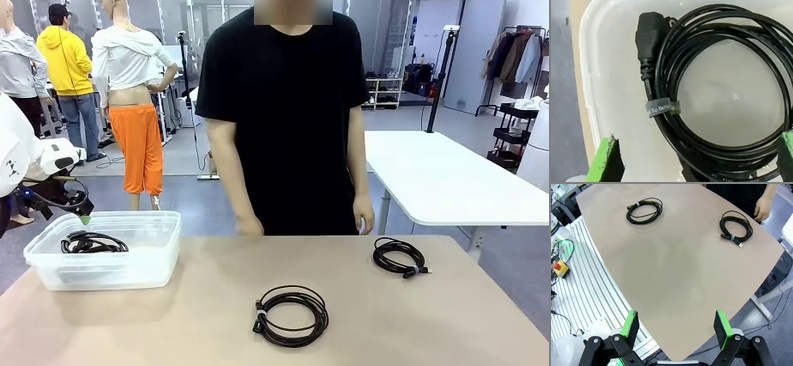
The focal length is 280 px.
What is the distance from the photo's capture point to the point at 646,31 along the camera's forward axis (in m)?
0.233

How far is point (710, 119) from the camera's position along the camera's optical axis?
294 millimetres

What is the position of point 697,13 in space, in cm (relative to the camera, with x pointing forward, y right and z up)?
(24.3, 2.2, 6.8)

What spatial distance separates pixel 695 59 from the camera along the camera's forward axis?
0.293 m

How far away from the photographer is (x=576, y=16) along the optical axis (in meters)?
0.338

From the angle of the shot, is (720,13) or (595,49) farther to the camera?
(720,13)

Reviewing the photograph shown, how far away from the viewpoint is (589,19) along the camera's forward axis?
0.675 ft

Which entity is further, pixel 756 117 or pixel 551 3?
pixel 551 3

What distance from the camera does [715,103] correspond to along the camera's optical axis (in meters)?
0.293

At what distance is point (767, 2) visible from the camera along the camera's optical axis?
267 mm

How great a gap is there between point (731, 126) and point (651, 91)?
10.7cm

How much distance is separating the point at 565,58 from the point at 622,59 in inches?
46.39

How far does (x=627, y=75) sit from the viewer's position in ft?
0.872

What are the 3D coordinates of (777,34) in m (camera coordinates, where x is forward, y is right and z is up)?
(0.252, 0.100, 0.053)

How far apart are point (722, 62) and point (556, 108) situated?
1.238 meters

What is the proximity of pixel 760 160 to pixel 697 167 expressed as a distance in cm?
5.8

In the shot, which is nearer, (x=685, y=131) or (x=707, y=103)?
(x=685, y=131)

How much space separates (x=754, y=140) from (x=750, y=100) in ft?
0.139

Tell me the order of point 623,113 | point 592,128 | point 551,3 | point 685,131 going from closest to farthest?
point 592,128 → point 623,113 → point 685,131 → point 551,3

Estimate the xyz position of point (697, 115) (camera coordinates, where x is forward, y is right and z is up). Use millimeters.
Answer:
(297, 26, -26)

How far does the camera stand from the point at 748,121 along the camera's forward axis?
287 mm

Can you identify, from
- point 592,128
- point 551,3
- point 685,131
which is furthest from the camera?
point 551,3

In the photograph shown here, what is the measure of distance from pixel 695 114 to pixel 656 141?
0.051m
